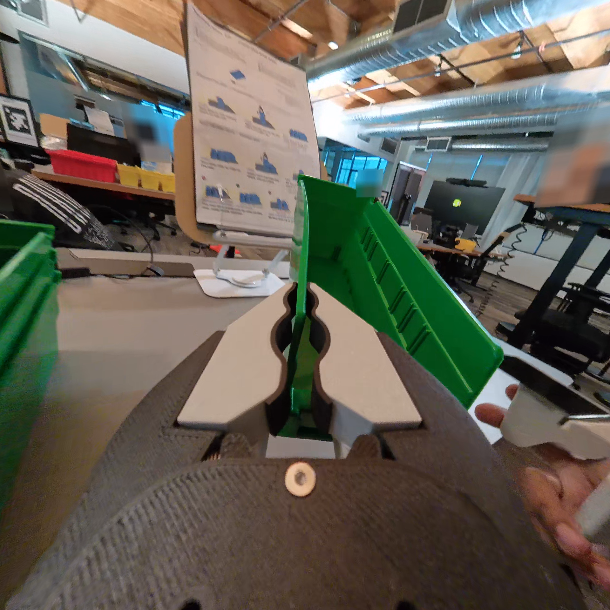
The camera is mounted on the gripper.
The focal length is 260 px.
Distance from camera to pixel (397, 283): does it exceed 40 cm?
No.

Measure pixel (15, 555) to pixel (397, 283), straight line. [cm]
32.6 cm.

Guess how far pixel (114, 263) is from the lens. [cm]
59.6 cm.

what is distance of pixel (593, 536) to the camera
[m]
0.131 m.

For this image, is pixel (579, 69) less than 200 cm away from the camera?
No.

